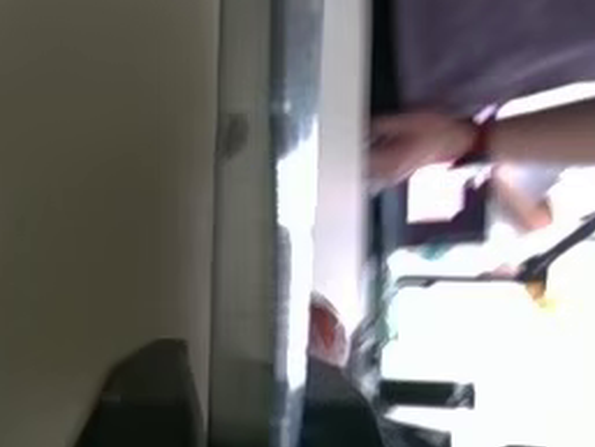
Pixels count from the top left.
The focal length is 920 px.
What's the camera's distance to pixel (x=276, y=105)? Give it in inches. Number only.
2.6

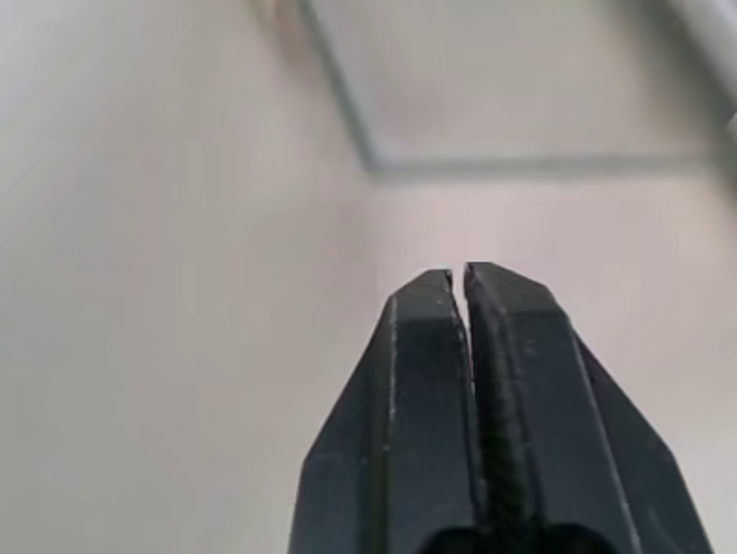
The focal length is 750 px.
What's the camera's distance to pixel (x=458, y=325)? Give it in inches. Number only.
3.0

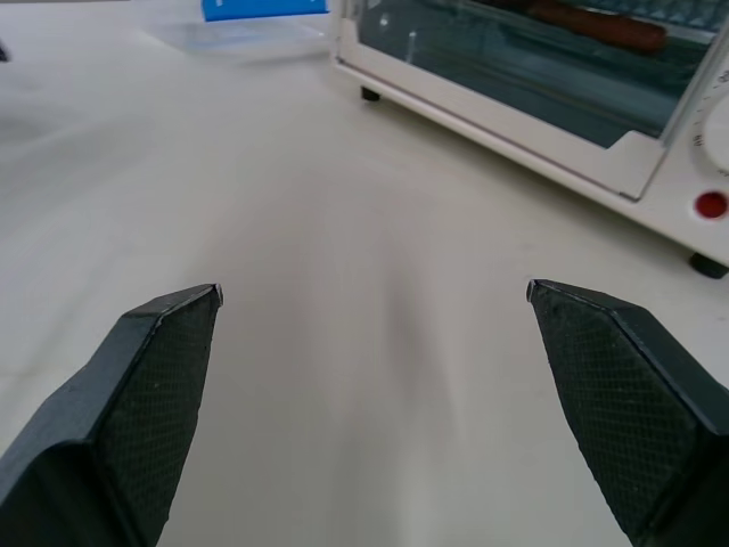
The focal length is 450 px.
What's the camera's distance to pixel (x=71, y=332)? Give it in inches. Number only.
6.9

